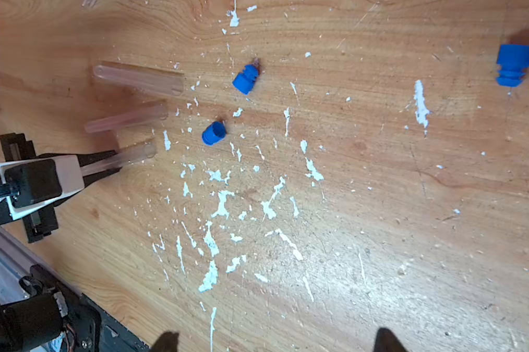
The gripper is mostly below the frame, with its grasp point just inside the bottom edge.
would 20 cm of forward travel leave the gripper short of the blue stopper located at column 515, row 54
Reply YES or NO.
NO

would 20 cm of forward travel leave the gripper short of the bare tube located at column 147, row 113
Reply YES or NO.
YES

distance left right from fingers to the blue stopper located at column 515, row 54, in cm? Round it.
Right: 13 cm

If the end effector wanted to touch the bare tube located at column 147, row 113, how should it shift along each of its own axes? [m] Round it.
Left: 0.14 m / down: 0.05 m / forward: 0.29 m

